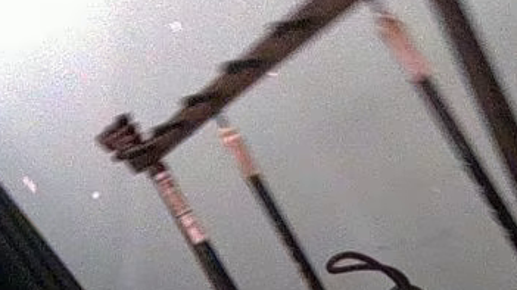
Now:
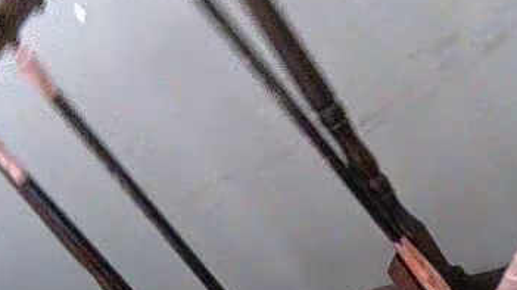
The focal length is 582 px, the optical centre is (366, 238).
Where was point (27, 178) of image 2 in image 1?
[204, 242]
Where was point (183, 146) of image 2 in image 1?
[345, 209]
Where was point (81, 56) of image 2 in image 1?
[262, 110]
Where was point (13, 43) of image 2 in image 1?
[220, 118]
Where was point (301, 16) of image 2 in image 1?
hidden
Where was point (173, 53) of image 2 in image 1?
[353, 120]
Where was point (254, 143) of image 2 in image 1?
[420, 219]
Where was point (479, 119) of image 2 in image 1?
out of view
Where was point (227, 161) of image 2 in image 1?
[388, 231]
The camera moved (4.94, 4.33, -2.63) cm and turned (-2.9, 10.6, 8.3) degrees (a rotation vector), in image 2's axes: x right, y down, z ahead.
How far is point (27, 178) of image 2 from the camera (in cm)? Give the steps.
Match in image 1: (204, 242)
Lens distortion: small
Corrected for the turn = (204, 242) rotated by (2.9, -10.6, -8.3) degrees = (81, 245)
Parallax in y = 245 - 178 = 67 px
Pixels from centre = 245 - 238 = 7 px
Depth = (focal length · move down - pixels from centre · move ahead) / parallax = (582 · 4.33 - 7 · (-2.63)) / 67 = (2520.06 - (-18.41)) / 67 = 2538.47 / 67 = 37.9 cm
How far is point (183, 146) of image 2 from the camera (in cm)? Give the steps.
Match in image 1: (345, 209)
Lens distortion: small
Corrected for the turn = (345, 209) rotated by (2.9, -10.6, -8.3) degrees = (229, 190)
Parallax in x = 229 - 183 = 46 px
Pixels from centre = 229 - 366 = -137 px
Depth = (focal length · move right - pixels from centre · move ahead) / parallax = (582 · 4.94 - (-137) · (-2.63)) / 46 = (2875.08 - 360.31) / 46 = 2514.77 / 46 = 54.7 cm
